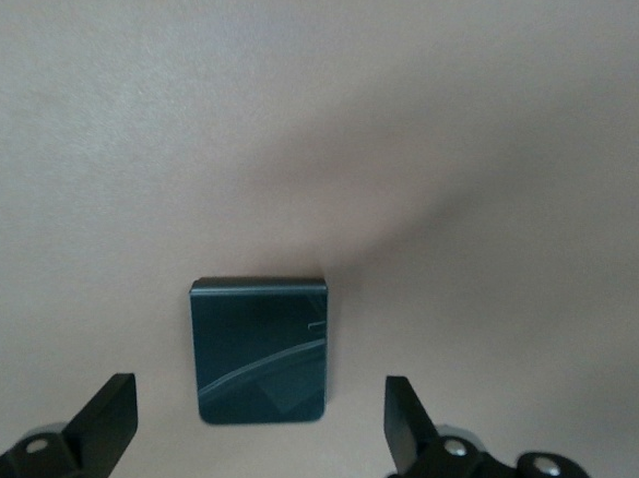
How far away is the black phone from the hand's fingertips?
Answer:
5.7 centimetres
